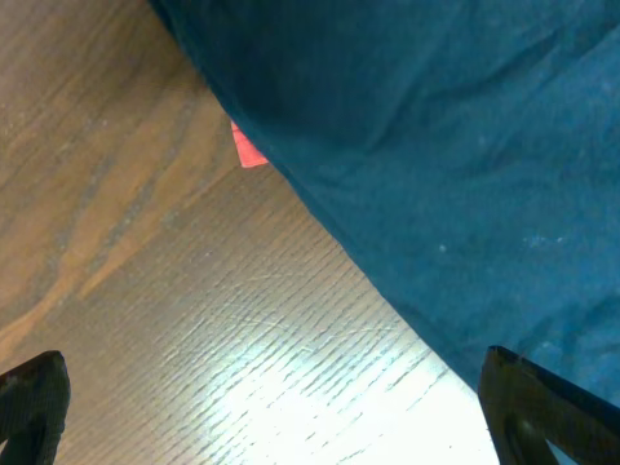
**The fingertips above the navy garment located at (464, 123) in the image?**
No.

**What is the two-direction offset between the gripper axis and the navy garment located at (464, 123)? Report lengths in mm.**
Right: 93 mm and up: 35 mm.

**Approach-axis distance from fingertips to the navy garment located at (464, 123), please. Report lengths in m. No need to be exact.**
0.13 m.

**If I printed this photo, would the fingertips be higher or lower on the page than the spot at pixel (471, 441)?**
Higher.

